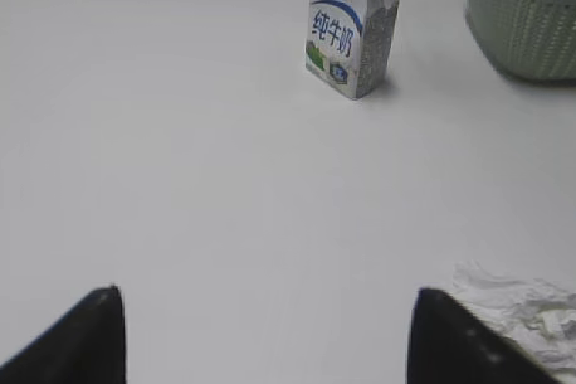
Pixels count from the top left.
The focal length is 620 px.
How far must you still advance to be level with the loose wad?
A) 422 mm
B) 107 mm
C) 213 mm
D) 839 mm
C
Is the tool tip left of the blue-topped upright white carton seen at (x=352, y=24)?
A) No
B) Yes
B
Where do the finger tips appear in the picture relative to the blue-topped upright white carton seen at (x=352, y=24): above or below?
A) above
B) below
B
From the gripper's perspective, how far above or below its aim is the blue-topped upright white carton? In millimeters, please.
up: 12 mm
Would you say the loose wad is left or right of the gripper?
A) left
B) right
B
